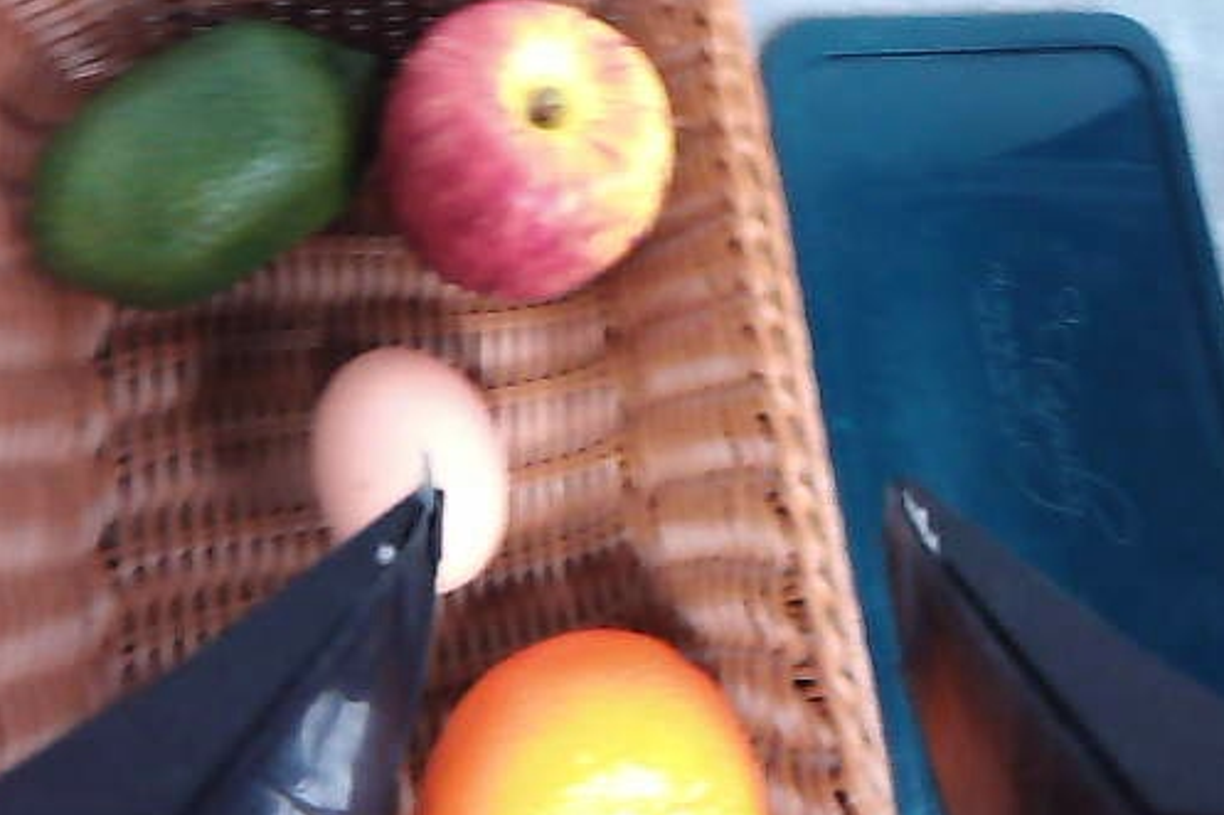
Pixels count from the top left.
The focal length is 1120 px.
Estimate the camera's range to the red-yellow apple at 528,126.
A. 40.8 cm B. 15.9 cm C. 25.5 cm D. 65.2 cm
C
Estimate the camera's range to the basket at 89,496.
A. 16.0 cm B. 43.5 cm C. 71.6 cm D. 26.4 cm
D
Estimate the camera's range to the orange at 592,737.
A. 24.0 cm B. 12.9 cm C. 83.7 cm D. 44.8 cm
A
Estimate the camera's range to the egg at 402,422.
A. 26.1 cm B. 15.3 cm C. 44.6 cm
A
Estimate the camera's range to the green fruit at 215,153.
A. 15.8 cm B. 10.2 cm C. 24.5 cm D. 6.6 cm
C
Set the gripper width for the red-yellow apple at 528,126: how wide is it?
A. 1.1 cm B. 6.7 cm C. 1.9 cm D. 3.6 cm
B
